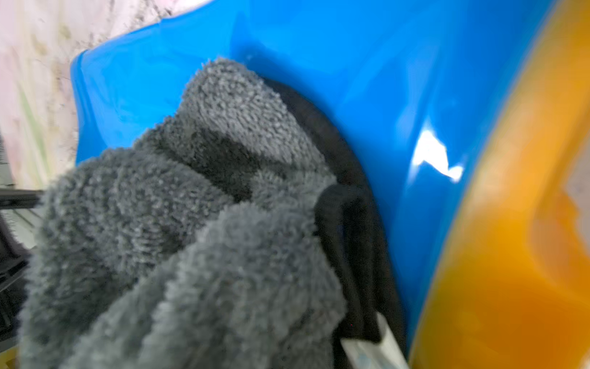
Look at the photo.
How far off is the point at (x=350, y=54) from whoever took this picture? I need it in metres. Tell me briefly.

Close to 0.081 m.

Depth ordering question: the point at (x=270, y=38) in front of the point at (x=51, y=3) relative to the camera? (Y/N)

Y.

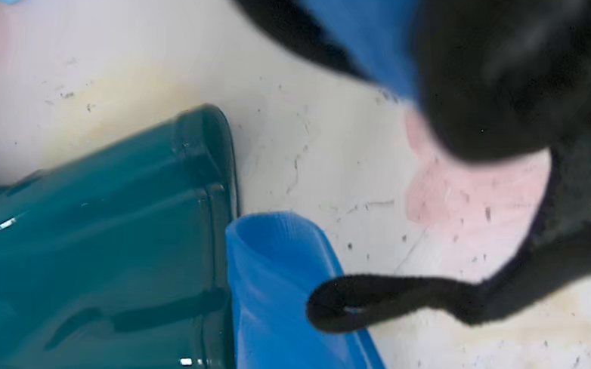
How far off is the point at (x=98, y=324) from whoever took this picture? I need it in metres. Tell me briefly.

Close to 0.335 m.

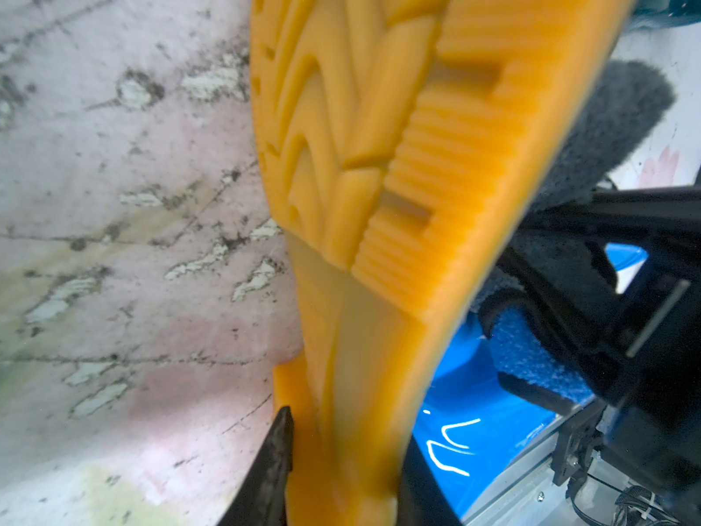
How far off is the point at (x=65, y=136) from whoever took this picture? I need it in metres. Tell me briefly.

Close to 0.070 m.

